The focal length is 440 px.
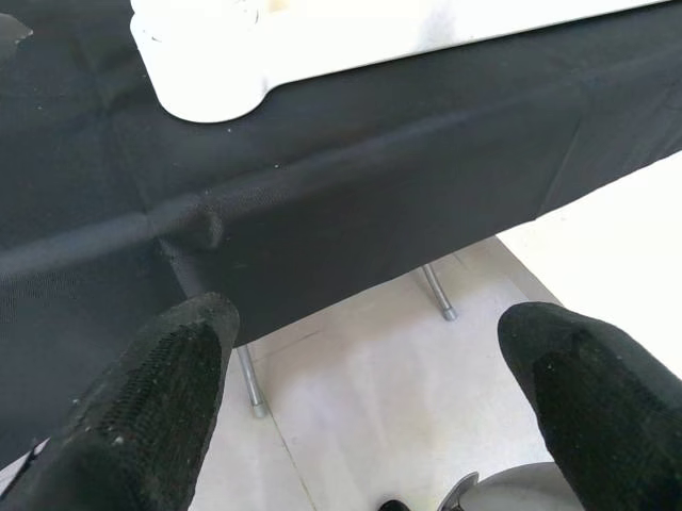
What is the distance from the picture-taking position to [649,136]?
14.00 inches

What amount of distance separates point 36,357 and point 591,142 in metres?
0.377

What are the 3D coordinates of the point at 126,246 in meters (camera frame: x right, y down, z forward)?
(-0.101, -0.002, 0.194)

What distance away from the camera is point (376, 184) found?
236 millimetres

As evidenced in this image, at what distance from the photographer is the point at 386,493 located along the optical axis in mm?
758

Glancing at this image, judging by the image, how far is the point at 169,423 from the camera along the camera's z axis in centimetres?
6.5

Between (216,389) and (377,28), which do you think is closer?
(216,389)

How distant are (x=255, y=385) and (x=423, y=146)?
70.7 centimetres

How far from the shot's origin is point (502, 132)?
0.856 feet

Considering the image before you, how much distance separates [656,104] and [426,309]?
67.7 cm

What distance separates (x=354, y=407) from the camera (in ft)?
2.733

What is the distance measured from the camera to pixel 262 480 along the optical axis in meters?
0.750

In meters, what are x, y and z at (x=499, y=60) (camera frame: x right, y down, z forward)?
(0.100, -0.126, 0.283)

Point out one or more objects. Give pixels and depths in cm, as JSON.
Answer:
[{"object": "socket", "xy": [203, 64], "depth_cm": 20.2}]

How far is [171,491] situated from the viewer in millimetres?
65

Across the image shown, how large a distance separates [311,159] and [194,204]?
61mm

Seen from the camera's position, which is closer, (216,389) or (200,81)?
(216,389)
